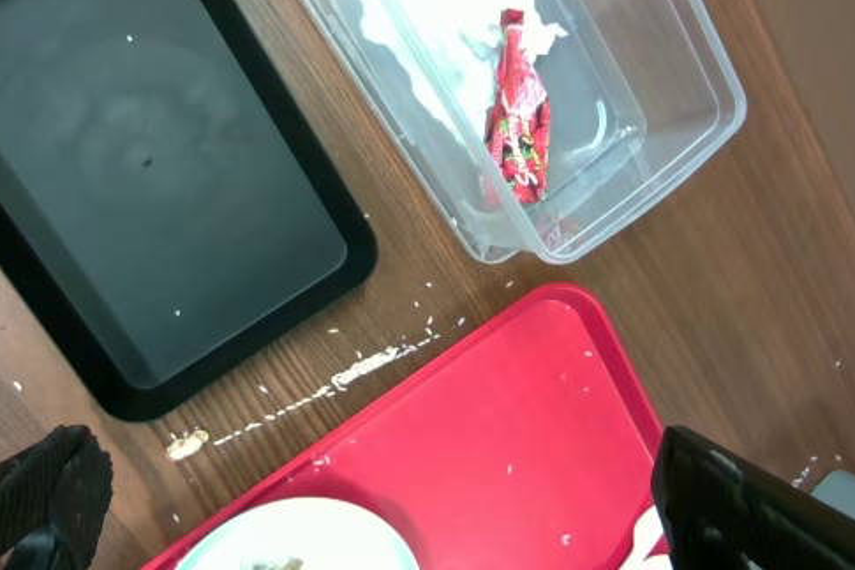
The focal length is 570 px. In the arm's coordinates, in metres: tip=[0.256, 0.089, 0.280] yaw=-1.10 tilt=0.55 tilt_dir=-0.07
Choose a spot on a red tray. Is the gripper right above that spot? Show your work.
Red tray: pixel (496, 456)
Going straight down, the gripper lands at: (244, 306)
Error right in the image ~ 0.186 m
Error up in the image ~ -0.116 m
Image right, in the arm's axes = (cos(yaw), sin(yaw)) = (cos(-1.10), sin(-1.10)) = (0.454, -0.891)
Image up, in the arm's axes = (-sin(yaw), cos(yaw)) = (0.891, 0.454)
Move = error right * image right + error up * image up = 0.186 * (0.454, -0.891) + (-0.116) * (0.891, 0.454) = (-0.019, -0.218) m
Target = tip + move = (0.256, 0.089) + (-0.019, -0.218) = (0.237, -0.129) m
Length of the move = sqrt((-0.019)**2 + (-0.218)**2) = 0.219 m
Lined up (within 0.02 m)? 0.219 >= 0.02, so no
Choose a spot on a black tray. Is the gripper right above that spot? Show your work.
Black tray: pixel (101, 120)
Going straight down, the gripper lands at: (244, 306)
Error right in the image ~ -0.089 m
Error up in the image ~ 0.115 m
Image right, in the arm's axes = (cos(yaw), sin(yaw)) = (cos(-1.10), sin(-1.10)) = (0.454, -0.891)
Image up, in the arm's axes = (-sin(yaw), cos(yaw)) = (0.891, 0.454)
Move = error right * image right + error up * image up = -0.089 * (0.454, -0.891) + 0.115 * (0.891, 0.454) = (0.062, 0.132) m
Target = tip + move = (0.256, 0.089) + (0.062, 0.132) = (0.318, 0.221) m
Length of the move = sqrt(0.062**2 + 0.132**2) = 0.146 m
Lined up (within 0.02 m)? 0.146 >= 0.02, so no
